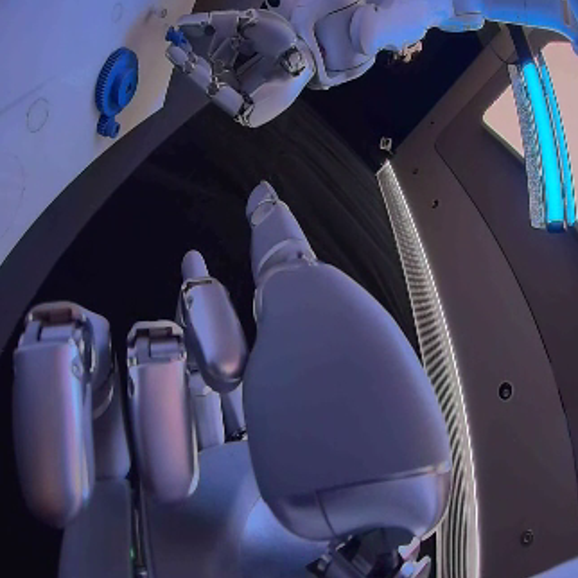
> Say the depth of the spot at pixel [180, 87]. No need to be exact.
Estimated at 38 cm.
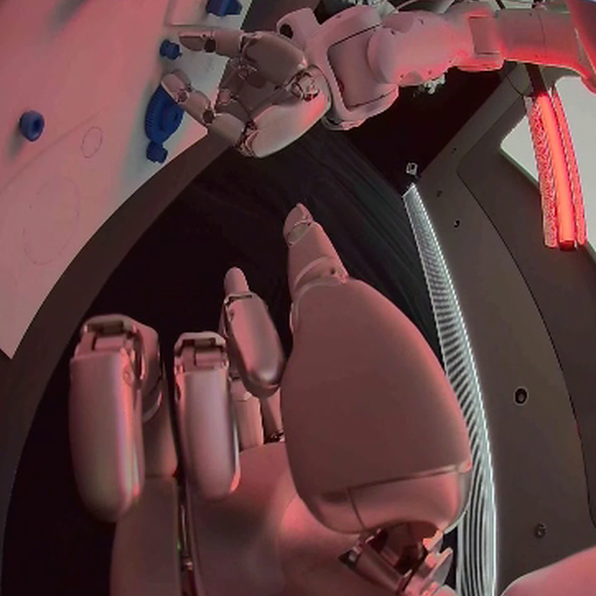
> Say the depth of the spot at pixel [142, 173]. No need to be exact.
Estimated at 22 cm.
